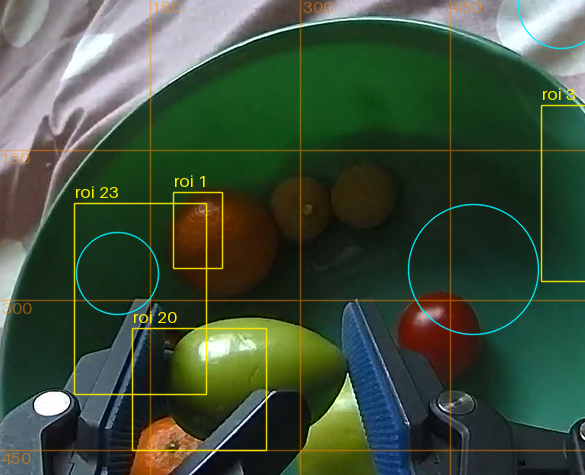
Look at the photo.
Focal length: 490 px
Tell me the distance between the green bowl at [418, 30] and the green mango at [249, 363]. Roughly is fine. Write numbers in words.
one hundred six millimetres

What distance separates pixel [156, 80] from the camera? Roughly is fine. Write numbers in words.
two hundred ninety-two millimetres

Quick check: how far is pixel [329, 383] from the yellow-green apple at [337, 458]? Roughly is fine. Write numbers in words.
forty millimetres

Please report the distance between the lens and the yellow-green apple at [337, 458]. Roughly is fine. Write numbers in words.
one hundred thirty-six millimetres

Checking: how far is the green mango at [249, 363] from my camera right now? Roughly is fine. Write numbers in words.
one hundred nine millimetres

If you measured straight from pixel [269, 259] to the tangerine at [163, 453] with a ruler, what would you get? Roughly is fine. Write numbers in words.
eighty-five millimetres

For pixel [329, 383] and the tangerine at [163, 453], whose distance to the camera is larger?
the tangerine at [163, 453]

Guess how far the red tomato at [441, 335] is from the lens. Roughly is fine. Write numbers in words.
one hundred forty-nine millimetres

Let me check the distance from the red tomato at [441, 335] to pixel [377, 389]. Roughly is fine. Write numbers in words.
sixty-five millimetres

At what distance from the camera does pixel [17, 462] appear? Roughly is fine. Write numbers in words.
sixty-two millimetres

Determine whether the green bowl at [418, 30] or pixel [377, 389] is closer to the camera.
pixel [377, 389]

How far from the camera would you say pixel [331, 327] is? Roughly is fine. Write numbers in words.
one hundred ninety millimetres

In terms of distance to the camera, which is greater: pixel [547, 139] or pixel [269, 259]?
pixel [269, 259]

